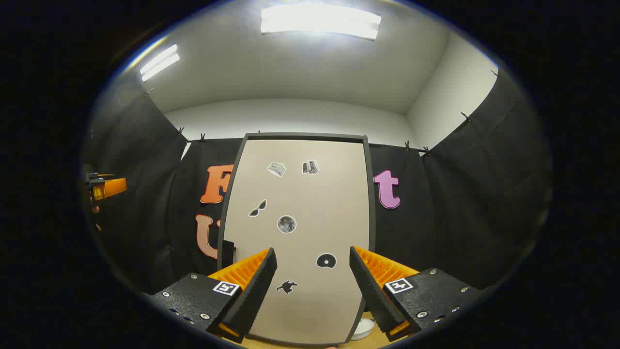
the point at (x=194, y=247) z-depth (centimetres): 61.7
